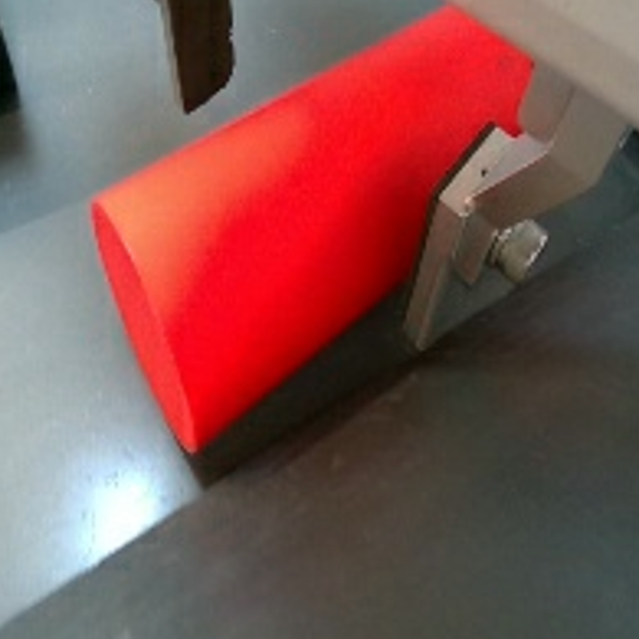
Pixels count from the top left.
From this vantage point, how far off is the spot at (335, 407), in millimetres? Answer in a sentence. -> From the lens, the spot at (335, 407) is about 134 mm away.
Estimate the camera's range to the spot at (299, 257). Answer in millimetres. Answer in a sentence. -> The scene depth at the spot at (299, 257) is 112 mm.
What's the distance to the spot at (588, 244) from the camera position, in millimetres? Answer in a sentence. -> The distance between the lens and the spot at (588, 244) is 183 mm.
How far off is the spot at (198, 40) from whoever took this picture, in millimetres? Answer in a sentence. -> Seen from the camera, the spot at (198, 40) lies at a depth of 154 mm.
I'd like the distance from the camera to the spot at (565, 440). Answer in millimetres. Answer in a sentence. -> The camera is separated from the spot at (565, 440) by 98 mm.
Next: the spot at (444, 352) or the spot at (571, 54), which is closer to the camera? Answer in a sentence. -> For the spot at (444, 352) versus the spot at (571, 54), closer to the camera is the spot at (571, 54).
